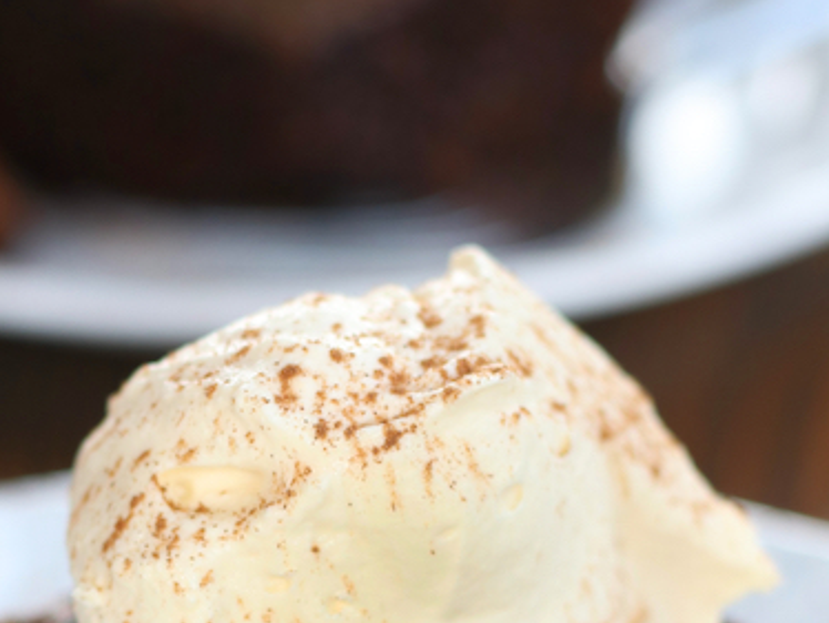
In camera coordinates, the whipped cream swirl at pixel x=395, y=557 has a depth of 24.4 centimeters.
